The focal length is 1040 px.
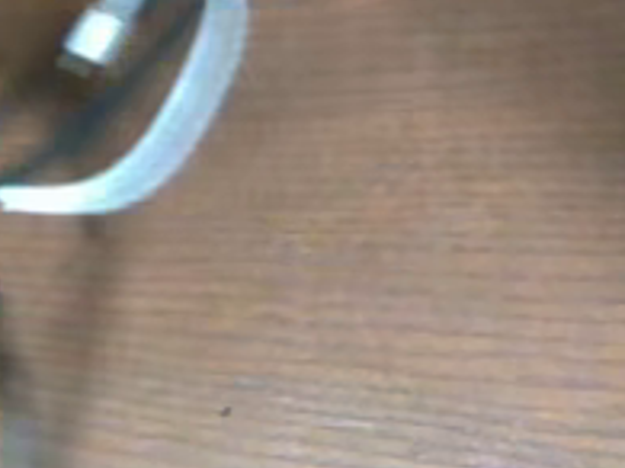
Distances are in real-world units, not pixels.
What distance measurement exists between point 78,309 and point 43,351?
0.055ft

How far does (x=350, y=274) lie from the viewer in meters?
0.288

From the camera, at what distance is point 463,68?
28.9 centimetres

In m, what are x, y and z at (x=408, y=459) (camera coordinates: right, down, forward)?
(0.023, 0.057, 0.273)

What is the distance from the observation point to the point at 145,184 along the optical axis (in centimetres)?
31.3

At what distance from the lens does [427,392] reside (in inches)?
10.83

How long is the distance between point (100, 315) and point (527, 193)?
5.03 inches

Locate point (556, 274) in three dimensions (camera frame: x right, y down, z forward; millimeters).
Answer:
(60, 10, 271)

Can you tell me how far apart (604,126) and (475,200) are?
0.122ft

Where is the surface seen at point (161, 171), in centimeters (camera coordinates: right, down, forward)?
(-4.6, -1.9, 31.2)

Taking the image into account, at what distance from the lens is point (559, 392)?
265 mm

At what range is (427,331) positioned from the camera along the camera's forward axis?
0.278 meters

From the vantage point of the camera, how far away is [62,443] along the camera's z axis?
30.4 centimetres

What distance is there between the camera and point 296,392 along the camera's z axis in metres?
0.286

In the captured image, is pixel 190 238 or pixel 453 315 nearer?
pixel 453 315

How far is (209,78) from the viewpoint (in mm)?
313

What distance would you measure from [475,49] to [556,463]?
0.110m

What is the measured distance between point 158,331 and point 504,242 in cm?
10.1

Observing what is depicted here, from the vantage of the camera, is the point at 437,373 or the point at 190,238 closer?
the point at 437,373

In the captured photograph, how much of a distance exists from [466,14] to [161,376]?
0.133m
